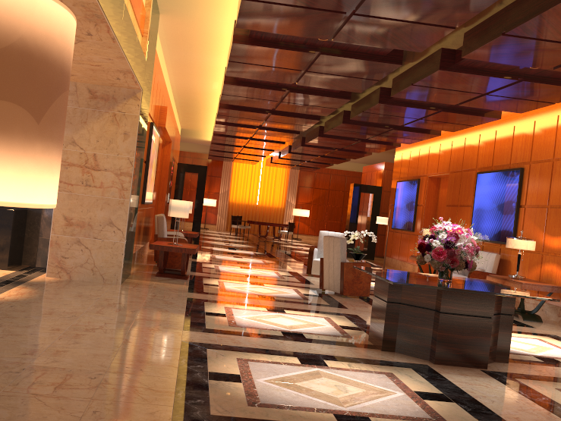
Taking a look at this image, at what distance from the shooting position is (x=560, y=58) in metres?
7.54

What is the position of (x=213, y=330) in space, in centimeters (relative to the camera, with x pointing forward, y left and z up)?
(676, 68, -121)

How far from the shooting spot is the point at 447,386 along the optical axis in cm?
556

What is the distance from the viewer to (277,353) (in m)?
6.01

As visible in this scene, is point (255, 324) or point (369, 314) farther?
point (369, 314)

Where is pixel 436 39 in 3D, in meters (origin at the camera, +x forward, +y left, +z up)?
(7.25, -1.66, 1.83)

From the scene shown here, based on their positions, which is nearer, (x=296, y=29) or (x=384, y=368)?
(x=384, y=368)

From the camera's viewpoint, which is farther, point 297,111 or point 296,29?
point 297,111

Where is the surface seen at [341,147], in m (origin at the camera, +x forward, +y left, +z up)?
(19.21, -1.74, 1.79)

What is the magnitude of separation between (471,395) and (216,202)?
28.8 metres

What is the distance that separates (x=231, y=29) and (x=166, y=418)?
8413 millimetres

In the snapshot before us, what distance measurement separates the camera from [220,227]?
3357cm

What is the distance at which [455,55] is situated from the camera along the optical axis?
8661mm

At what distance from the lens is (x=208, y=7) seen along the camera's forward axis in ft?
32.8

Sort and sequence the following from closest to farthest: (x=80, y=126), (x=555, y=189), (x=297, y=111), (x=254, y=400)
(x=254, y=400) → (x=80, y=126) → (x=555, y=189) → (x=297, y=111)

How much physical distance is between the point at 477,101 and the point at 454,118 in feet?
6.00

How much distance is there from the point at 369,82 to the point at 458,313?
14.6 ft

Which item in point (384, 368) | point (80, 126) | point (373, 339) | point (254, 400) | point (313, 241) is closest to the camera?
point (254, 400)

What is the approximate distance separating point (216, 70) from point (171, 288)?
657 centimetres

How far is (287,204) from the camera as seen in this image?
34.0 m

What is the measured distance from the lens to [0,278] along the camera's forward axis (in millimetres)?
8521

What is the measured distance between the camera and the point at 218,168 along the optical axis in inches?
1325

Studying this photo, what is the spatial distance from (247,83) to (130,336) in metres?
6.23
